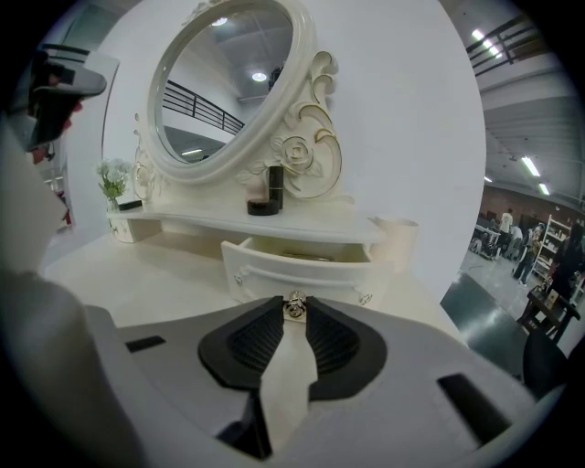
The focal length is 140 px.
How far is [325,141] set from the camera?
0.216m

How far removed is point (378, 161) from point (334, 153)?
98 millimetres

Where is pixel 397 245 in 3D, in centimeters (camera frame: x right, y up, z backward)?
(15.4, -2.1, -17.9)

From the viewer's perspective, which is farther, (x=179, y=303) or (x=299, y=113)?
(x=299, y=113)

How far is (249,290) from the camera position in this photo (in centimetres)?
13.3

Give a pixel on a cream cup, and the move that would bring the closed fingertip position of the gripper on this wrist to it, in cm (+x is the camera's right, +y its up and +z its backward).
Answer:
(401,240), offset (16.6, 3.9, -6.8)

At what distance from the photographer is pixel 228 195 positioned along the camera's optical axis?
282 mm

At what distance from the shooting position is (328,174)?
23.7 centimetres

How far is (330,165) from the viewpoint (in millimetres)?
232

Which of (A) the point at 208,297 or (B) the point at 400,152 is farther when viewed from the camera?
(B) the point at 400,152

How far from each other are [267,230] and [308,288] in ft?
0.245

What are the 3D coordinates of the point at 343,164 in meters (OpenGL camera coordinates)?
(0.087, 0.121, -0.226)

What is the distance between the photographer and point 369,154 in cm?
23.0

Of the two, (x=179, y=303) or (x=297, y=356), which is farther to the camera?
(x=179, y=303)

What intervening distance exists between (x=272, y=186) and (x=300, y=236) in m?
0.118

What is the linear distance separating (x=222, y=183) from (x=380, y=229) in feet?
1.018

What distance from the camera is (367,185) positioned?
254mm

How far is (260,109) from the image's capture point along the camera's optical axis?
201mm
